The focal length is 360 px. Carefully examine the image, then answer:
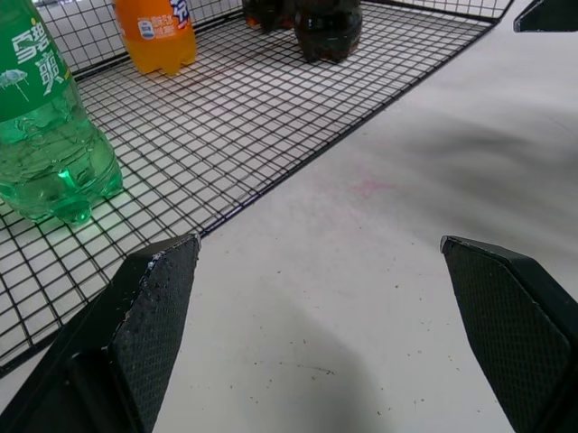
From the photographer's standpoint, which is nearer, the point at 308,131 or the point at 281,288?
the point at 281,288

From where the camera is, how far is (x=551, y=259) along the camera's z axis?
15.8cm

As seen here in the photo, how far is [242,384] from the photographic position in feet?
0.444

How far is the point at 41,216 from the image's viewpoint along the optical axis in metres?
0.209

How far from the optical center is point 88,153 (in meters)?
0.205

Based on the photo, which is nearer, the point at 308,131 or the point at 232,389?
the point at 232,389

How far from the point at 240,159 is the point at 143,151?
81 millimetres

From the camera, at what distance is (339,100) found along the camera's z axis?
288 mm

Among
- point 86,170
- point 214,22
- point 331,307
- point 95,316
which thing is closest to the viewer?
point 95,316

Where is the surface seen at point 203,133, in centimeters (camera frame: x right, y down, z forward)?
(-6.7, -6.6, 27.8)

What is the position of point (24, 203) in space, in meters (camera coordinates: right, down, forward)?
(-0.148, -0.008, 0.196)

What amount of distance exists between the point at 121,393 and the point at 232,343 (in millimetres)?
91

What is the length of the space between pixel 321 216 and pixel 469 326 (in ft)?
0.371

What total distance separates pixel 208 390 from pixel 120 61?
37.2 centimetres

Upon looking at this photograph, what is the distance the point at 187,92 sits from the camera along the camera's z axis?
0.332 metres

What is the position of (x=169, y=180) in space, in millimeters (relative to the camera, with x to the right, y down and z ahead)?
(-81, -25, 240)

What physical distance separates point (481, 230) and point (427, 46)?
0.246 m

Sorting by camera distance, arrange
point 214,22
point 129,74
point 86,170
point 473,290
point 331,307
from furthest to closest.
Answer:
point 214,22
point 129,74
point 86,170
point 331,307
point 473,290

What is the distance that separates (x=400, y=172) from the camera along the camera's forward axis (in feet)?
0.699

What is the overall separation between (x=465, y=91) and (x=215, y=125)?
0.197m

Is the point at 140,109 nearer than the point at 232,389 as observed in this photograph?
No

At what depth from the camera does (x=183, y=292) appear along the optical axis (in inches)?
3.57

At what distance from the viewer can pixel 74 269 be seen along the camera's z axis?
195mm
